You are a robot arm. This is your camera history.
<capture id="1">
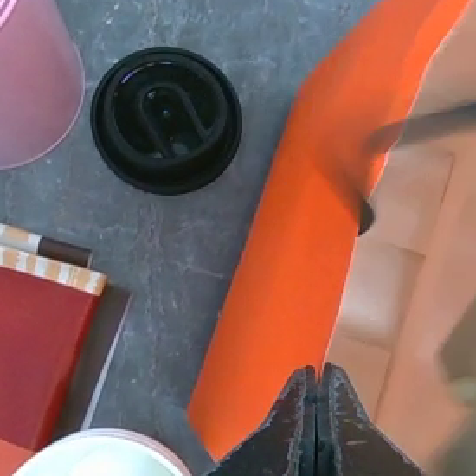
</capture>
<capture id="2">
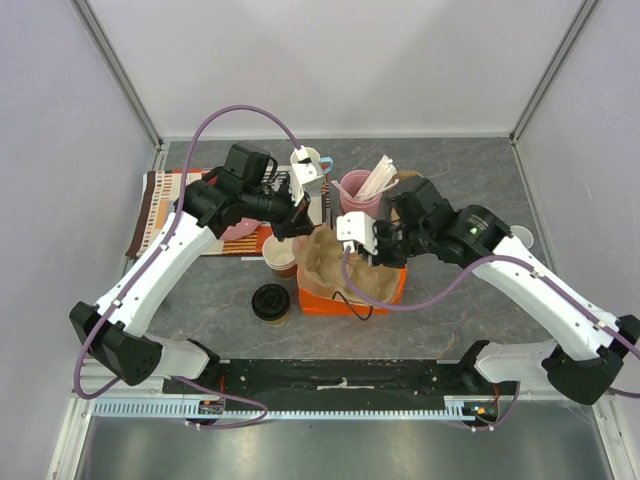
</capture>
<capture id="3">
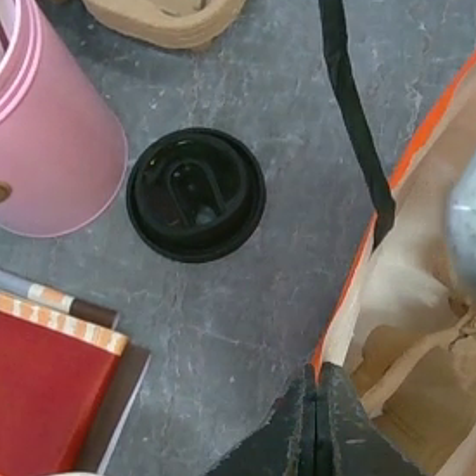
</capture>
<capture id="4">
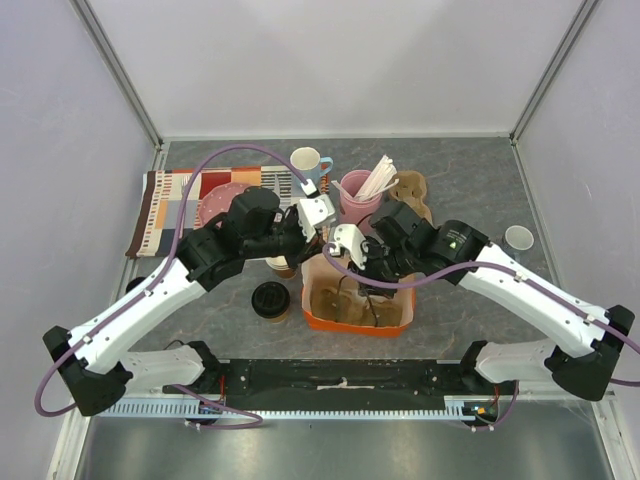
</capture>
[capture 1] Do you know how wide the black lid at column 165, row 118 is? Close to 88 mm.
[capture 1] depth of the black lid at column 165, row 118 Somewhere near 395 mm.
